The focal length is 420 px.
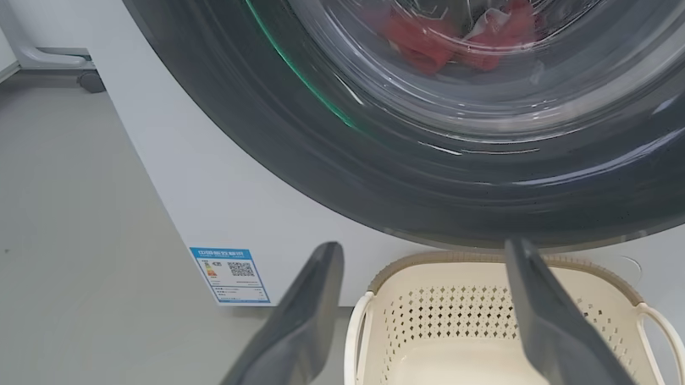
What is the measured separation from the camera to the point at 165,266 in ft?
1.782

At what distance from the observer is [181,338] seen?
0.483 m

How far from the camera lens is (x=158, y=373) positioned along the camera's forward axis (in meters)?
0.452

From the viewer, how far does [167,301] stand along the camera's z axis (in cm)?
51.2

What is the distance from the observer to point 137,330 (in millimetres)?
483

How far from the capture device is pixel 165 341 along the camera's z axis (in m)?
0.478

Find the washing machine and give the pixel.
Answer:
(215, 221)

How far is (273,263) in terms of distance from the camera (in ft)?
1.538

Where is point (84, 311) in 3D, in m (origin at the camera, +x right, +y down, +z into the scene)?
(-0.277, 0.131, 0.492)

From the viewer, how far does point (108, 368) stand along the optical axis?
451 mm
